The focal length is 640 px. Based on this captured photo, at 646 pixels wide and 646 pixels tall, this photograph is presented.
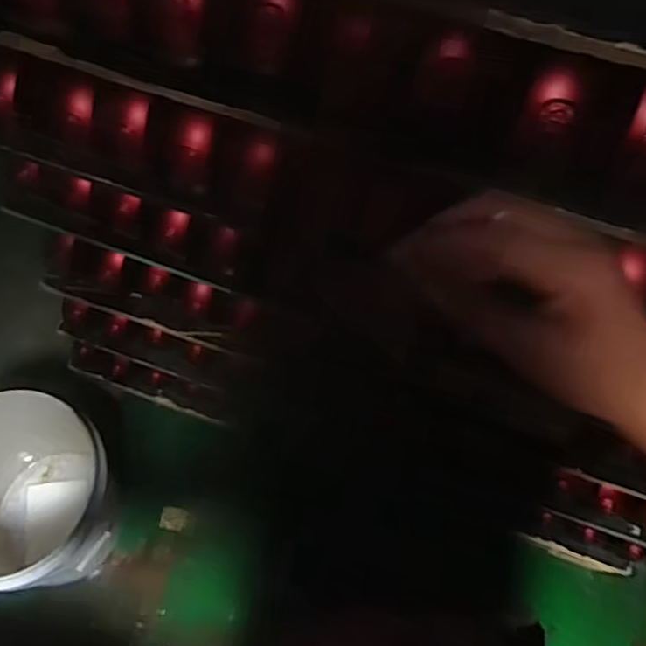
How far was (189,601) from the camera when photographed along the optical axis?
1.298 metres

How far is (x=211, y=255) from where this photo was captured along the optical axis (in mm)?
874

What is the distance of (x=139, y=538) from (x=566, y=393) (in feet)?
4.091

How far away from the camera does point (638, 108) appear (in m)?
0.527

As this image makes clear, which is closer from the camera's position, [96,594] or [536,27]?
[536,27]

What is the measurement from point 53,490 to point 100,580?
8.19 inches

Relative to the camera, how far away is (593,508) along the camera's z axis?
110.3 centimetres

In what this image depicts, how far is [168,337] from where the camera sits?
113.3cm

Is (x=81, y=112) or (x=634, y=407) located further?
(x=81, y=112)

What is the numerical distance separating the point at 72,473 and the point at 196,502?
28.4 centimetres

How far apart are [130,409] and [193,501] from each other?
0.242 m

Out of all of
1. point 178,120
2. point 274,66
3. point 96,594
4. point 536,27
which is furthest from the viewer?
point 96,594

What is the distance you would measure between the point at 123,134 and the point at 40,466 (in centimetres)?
94.1

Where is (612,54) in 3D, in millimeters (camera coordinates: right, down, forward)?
(194, -185, 444)

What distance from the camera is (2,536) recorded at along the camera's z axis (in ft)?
4.159

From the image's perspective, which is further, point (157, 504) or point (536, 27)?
point (157, 504)

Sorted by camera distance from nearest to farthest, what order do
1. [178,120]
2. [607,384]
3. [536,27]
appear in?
[607,384], [536,27], [178,120]

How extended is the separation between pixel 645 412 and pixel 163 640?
1.216 metres

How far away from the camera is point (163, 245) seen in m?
0.866

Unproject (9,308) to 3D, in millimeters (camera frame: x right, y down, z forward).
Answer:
(-757, -35, 1452)

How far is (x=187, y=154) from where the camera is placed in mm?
696

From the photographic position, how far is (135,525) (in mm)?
1372

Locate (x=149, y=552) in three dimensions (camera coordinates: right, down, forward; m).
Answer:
(-0.375, 0.480, 1.362)
